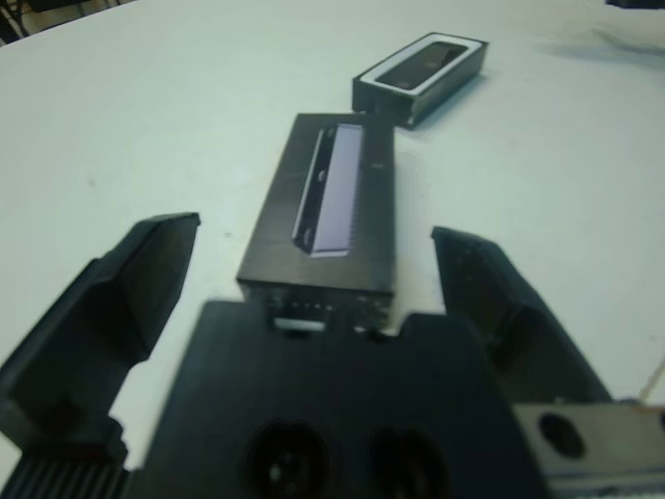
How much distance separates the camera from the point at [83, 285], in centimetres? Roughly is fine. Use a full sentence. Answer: From the viewpoint of this photo, the point at [83, 285] is 7 cm away.
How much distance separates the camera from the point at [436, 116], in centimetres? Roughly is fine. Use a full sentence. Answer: From the viewpoint of this photo, the point at [436, 116] is 20 cm away.
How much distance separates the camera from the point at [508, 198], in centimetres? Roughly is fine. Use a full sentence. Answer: From the viewpoint of this photo, the point at [508, 198] is 15 cm away.
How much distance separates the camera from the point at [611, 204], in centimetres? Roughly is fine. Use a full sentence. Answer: From the viewpoint of this photo, the point at [611, 204] is 14 cm away.
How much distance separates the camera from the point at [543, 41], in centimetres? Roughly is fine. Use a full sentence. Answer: From the viewpoint of this photo, the point at [543, 41] is 27 cm away.
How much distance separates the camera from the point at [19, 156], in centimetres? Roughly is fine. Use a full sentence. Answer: From the viewpoint of this photo, the point at [19, 156] is 22 cm away.
